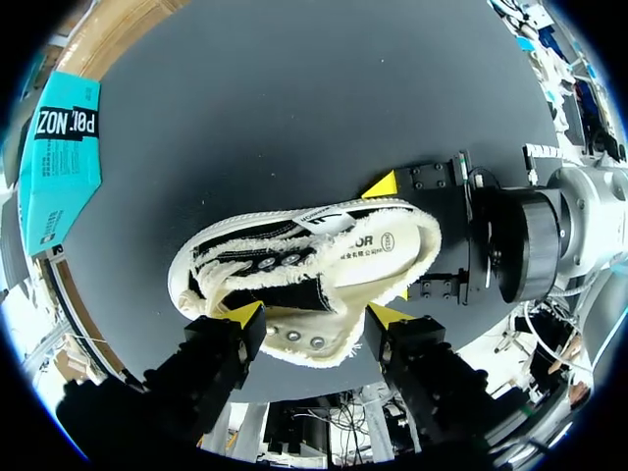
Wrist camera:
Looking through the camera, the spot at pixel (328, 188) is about 19 centimetres away.
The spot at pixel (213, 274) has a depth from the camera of 13 centimetres.
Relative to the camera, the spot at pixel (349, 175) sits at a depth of 19 centimetres.
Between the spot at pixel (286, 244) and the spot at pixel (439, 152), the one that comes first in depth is the spot at pixel (286, 244).
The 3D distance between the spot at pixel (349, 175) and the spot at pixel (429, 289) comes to 13 centimetres.
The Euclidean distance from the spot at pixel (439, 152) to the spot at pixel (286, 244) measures 18 centimetres.
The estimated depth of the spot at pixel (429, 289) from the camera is 17 centimetres.
